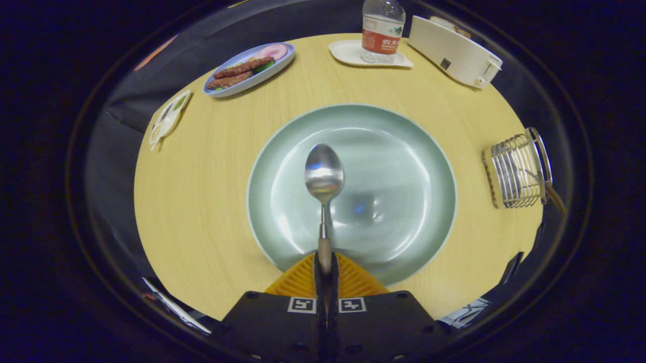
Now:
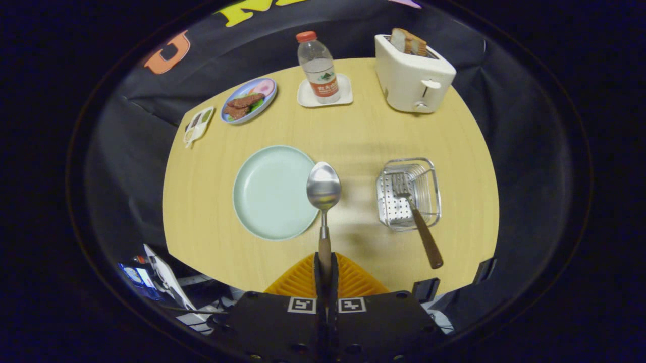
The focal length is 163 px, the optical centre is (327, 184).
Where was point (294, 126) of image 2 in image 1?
[347, 86]
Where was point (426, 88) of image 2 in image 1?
[489, 65]
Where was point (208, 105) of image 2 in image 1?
[183, 91]
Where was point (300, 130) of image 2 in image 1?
[358, 90]
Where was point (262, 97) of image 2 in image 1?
[272, 59]
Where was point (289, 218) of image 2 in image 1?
[399, 240]
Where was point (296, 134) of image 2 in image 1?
[355, 95]
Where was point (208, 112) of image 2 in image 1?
[183, 97]
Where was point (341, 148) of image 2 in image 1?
[433, 117]
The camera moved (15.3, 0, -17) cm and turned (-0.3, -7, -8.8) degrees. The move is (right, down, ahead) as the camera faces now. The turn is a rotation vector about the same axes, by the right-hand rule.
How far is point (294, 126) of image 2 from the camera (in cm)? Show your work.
Match in image 1: (347, 86)
Lens distortion: too large to triangulate
Depth by eye ≈ 35.5 cm
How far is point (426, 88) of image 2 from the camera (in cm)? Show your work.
Match in image 1: (489, 65)
Lens distortion: too large to triangulate
Depth by eye ≈ 19.7 cm
